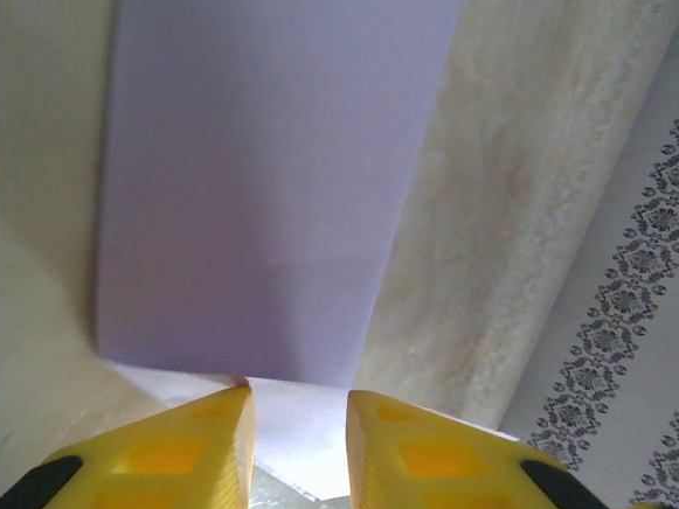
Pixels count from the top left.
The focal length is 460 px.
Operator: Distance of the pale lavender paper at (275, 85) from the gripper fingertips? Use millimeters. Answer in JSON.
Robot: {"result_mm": 66}
